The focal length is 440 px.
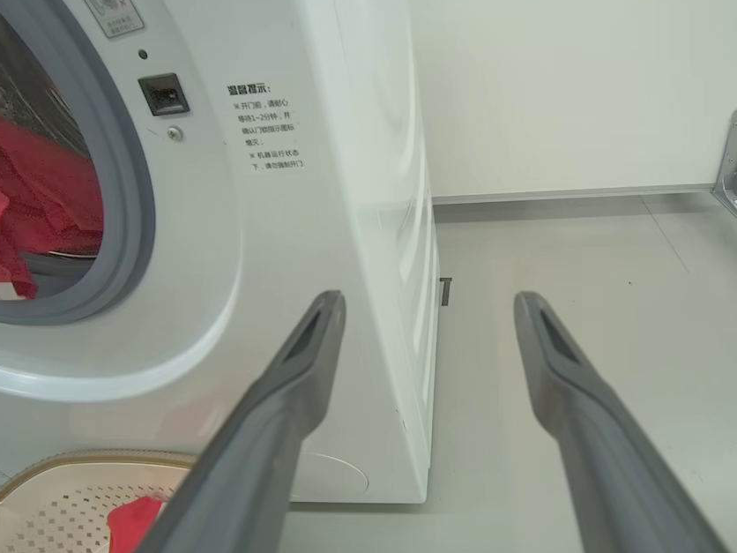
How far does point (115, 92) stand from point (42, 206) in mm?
143

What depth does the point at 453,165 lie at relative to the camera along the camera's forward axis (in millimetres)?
871

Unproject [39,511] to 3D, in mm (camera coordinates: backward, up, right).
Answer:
(-450, -241, -338)

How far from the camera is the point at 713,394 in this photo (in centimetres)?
50.5

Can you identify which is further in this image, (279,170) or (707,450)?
(707,450)

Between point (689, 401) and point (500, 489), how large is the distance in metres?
0.277

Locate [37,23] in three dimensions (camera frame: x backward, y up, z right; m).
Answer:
(-0.235, 0.129, -0.169)

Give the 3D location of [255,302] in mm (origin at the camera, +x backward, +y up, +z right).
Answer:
(-304, -18, -77)

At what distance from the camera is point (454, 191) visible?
90.6cm

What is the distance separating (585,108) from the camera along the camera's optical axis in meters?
0.757

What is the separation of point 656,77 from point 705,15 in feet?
0.353

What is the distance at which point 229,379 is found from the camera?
358 millimetres

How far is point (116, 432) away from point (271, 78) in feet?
1.243

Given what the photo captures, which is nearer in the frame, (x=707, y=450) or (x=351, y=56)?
(x=351, y=56)

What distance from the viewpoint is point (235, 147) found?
23.9 cm

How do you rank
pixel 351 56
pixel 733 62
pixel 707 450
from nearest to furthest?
pixel 351 56 < pixel 707 450 < pixel 733 62

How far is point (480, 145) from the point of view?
32.93 inches

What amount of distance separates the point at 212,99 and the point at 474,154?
702mm

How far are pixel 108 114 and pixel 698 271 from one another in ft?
2.777

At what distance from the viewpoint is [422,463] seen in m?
0.443

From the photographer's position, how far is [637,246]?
0.786 meters

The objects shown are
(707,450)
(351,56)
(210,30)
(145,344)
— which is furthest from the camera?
(707,450)

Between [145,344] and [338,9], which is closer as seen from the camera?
[338,9]
